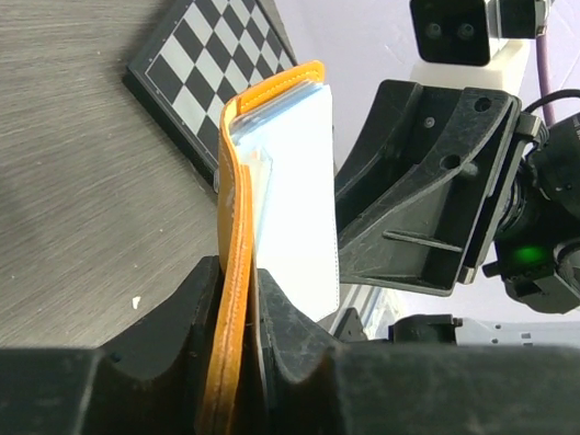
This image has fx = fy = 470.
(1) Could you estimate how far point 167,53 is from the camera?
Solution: roughly 42 cm
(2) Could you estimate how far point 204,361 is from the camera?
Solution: roughly 9 cm
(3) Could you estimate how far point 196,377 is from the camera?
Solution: roughly 8 cm
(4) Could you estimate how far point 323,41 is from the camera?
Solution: roughly 75 cm
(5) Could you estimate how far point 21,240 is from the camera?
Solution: roughly 27 cm
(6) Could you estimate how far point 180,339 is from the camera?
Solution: roughly 8 cm
